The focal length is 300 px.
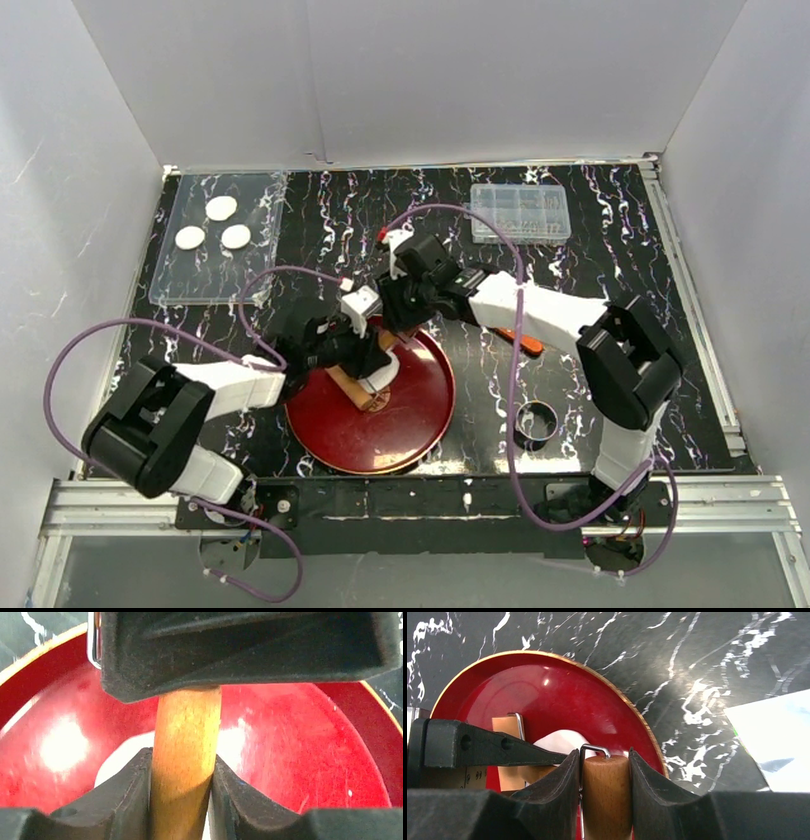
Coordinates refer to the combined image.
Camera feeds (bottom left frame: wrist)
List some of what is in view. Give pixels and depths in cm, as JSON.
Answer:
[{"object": "wooden rolling pin", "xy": [185, 727], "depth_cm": 10.3}]

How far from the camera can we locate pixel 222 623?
6.3cm

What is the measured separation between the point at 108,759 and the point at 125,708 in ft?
0.099

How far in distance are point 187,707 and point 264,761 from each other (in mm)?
107

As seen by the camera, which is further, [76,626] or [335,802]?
[335,802]

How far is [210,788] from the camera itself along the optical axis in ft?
0.370

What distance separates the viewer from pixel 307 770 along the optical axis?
20.5 cm

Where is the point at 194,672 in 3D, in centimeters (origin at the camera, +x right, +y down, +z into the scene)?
(-0.2, -1.6, 9.0)

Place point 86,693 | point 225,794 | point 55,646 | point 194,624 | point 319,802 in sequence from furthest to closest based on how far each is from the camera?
point 319,802, point 86,693, point 55,646, point 225,794, point 194,624

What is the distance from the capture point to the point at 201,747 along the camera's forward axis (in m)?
0.107

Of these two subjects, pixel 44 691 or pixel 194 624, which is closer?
pixel 194 624

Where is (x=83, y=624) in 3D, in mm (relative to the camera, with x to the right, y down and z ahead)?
(-71, -61, 176)

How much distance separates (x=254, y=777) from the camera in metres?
0.191

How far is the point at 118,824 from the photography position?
0.202 ft

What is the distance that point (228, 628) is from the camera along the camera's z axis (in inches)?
2.91

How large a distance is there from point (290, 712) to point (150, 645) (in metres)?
0.148

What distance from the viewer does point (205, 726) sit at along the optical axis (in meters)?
0.105

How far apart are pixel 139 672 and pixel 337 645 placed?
0.053m
